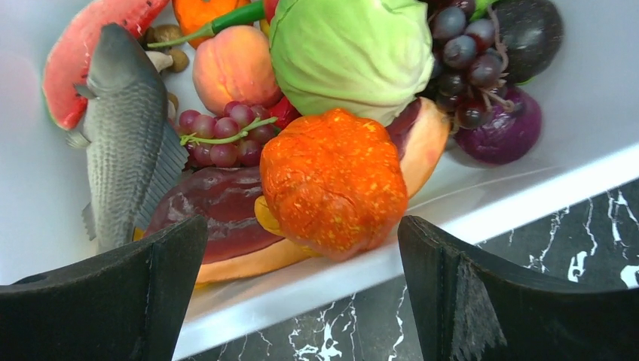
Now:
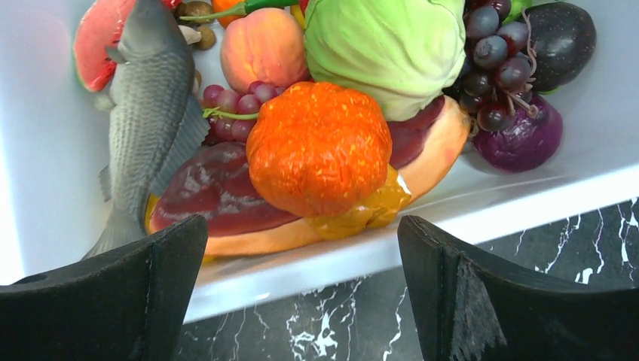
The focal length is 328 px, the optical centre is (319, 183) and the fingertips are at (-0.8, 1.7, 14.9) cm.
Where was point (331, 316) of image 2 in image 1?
[332, 326]
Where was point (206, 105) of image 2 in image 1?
[183, 132]
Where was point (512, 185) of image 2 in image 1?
[501, 179]
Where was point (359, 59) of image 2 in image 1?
[326, 75]
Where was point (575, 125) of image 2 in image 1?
[554, 113]
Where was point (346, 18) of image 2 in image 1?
[308, 35]
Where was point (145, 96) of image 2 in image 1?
[120, 130]
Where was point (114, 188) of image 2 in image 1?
[98, 226]
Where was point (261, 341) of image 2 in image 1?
[266, 358]
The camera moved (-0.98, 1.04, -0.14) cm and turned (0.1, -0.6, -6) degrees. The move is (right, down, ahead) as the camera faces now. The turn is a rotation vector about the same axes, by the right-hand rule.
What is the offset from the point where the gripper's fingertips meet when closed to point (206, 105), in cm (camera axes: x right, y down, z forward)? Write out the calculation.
Match in image 1: (183, 132)
Lens distortion: small
Without the rotation = (183, 132) rotated by (-0.1, 0.6, 6) degrees = (193, 119)
Shift in y = 119 - 105 = 14 px
Pixels from centre = 119 - 183 = -64 px
Depth = (focal length · move down - pixels from centre · move ahead) / shift = (328 · 1.04 - (-64) · (-0.14)) / 14 = (341.12 - 8.96) / 14 = 332.16 / 14 = 23.7 cm
Right of the camera = (x - centre x) · depth / focal length = (206 - 319) · 23.7 / 328 = -8.2 cm
Down from the camera = (y - centre y) · depth / focal length = (105 - 183) · 23.7 / 328 = -5.6 cm
Offset = (right, down, depth) - fingertips = (-8.2, -5.6, 23.7) - (-0.8, 1.7, 14.9) = (-7.4, -7.3, 8.8) cm
Between the fingers? no
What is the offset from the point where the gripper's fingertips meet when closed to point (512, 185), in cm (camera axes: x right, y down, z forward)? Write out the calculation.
Match in image 1: (501, 179)
Lens distortion: small
Without the rotation = (501, 179) rotated by (-0.1, 0.6, 6) degrees = (505, 199)
Shift in y = 199 - 185 = 14 px
Pixels from centre = 199 - 183 = 16 px
Depth = (focal length · move down - pixels from centre · move ahead) / shift = (328 · 1.04 - 16 · (-0.14)) / 14 = (341.12 - (-2.24)) / 14 = 343.36 / 14 = 24.5 cm
Right of the camera = (x - centre x) · depth / focal length = (512 - 319) · 24.5 / 328 = 14.4 cm
Down from the camera = (y - centre y) · depth / focal length = (185 - 183) · 24.5 / 328 = 0.1 cm
Offset = (right, down, depth) - fingertips = (14.4, 0.1, 24.5) - (-0.8, 1.7, 14.9) = (15.2, -1.6, 9.6) cm
Between the fingers? no
